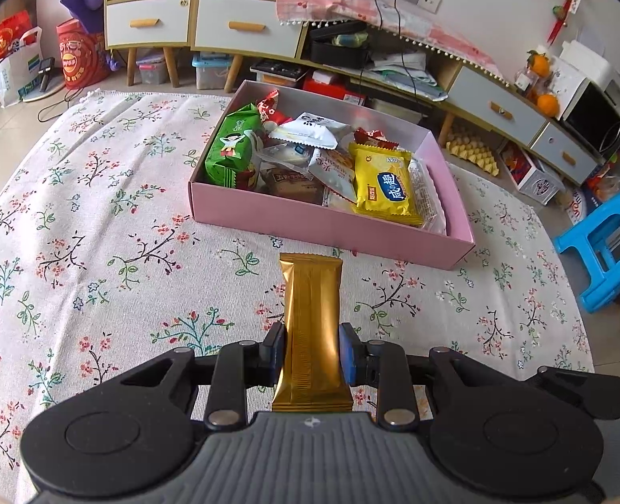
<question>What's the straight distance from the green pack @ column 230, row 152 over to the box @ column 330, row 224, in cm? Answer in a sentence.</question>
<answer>distance from the green pack @ column 230, row 152 to the box @ column 330, row 224 is roughly 9.5 cm</answer>
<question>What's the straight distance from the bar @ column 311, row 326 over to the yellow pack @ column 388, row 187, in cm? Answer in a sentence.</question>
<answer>distance from the bar @ column 311, row 326 to the yellow pack @ column 388, row 187 is roughly 15.1 cm</answer>
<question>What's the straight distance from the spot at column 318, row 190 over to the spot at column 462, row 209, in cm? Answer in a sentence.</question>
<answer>distance from the spot at column 318, row 190 to the spot at column 462, row 209 is roughly 14.7 cm</answer>
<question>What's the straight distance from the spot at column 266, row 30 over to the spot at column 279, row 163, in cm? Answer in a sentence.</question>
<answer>distance from the spot at column 266, row 30 to the spot at column 279, row 163 is roughly 84.1 cm</answer>
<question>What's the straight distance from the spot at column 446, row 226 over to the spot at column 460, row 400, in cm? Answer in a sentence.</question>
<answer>distance from the spot at column 446, row 226 to the spot at column 460, row 400 is roughly 25.8 cm</answer>
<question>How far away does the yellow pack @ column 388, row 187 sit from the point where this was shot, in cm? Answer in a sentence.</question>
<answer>The camera is separated from the yellow pack @ column 388, row 187 by 24.7 cm.</answer>
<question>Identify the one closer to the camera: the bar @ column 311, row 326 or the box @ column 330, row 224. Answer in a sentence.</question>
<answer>In the comparison between the bar @ column 311, row 326 and the box @ column 330, row 224, the closer to the camera is the bar.</answer>
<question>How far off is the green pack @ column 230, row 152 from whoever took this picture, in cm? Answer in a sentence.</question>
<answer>The green pack @ column 230, row 152 sits 21.2 cm from the camera.</answer>
